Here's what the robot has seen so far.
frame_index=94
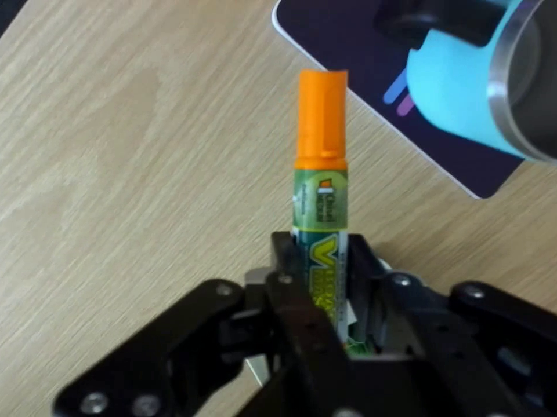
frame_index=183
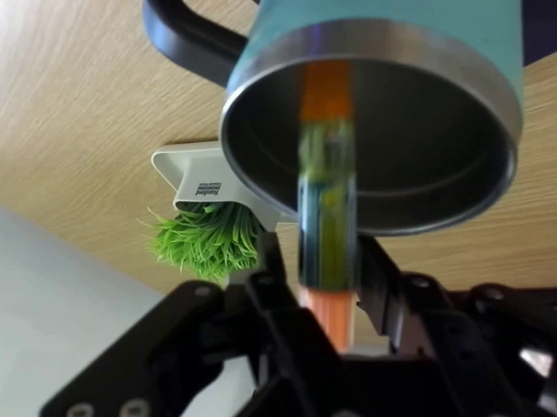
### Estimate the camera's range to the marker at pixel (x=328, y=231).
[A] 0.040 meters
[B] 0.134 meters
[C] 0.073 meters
[B]

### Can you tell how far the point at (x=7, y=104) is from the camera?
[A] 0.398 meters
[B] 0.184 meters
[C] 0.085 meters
[A]

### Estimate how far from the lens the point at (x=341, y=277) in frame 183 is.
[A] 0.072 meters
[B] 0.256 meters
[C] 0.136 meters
[C]

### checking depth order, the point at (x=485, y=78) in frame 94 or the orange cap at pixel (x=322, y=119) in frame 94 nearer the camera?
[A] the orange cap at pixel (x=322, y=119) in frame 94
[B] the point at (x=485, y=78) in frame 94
[A]

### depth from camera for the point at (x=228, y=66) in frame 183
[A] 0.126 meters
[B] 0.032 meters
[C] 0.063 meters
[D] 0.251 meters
[A]

